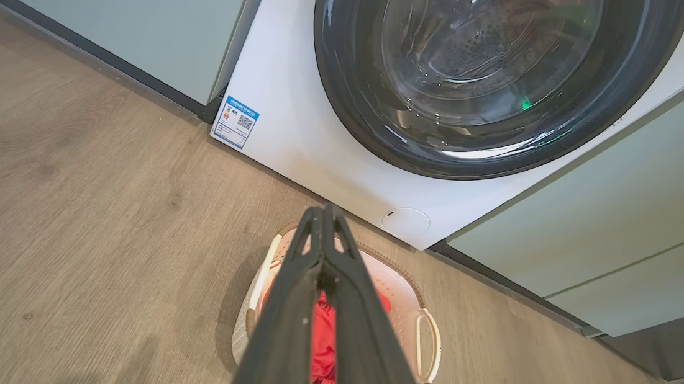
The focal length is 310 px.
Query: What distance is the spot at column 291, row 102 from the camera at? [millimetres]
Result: Around 553 millimetres.
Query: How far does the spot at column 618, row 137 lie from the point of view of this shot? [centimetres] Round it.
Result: Around 54 centimetres.
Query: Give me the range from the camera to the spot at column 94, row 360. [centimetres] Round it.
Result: Around 37 centimetres.
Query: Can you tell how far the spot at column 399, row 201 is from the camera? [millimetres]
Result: Around 703 millimetres.
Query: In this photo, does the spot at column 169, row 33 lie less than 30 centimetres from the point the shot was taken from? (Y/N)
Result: N.
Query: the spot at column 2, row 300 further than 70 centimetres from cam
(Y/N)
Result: N.
